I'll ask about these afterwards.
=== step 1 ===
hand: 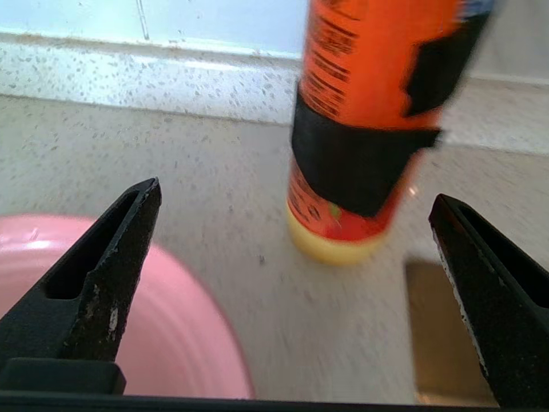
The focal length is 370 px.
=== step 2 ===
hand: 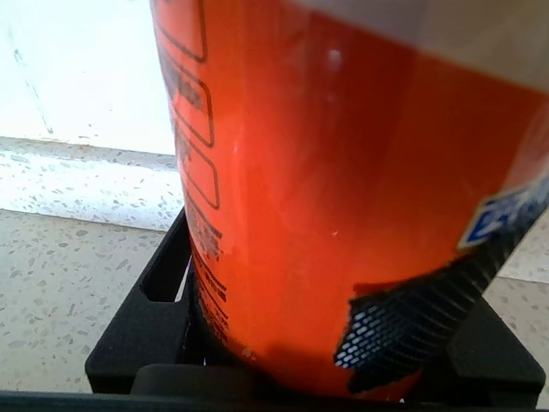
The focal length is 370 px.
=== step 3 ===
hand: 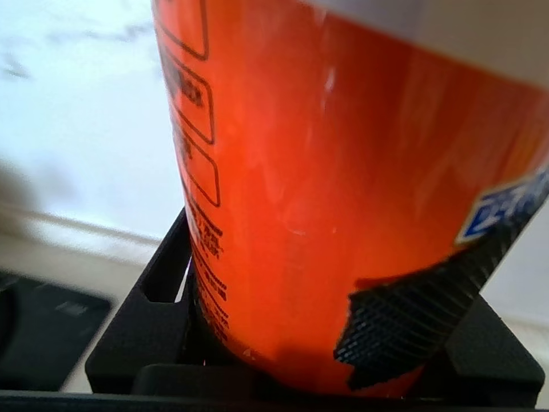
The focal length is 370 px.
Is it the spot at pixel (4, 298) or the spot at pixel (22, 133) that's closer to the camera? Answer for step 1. spot at pixel (4, 298)
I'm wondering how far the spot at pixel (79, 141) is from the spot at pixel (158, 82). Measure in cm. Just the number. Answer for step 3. 11.7
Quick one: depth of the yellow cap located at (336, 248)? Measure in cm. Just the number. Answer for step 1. 17.5
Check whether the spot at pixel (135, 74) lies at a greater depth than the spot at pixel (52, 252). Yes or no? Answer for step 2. no
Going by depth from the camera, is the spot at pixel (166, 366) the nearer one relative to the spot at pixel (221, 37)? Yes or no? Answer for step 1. yes
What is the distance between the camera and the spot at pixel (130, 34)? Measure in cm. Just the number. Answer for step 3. 25.7
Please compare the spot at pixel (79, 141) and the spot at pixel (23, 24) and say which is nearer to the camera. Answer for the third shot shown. spot at pixel (23, 24)
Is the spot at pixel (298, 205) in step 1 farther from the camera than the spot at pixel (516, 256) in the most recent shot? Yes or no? no
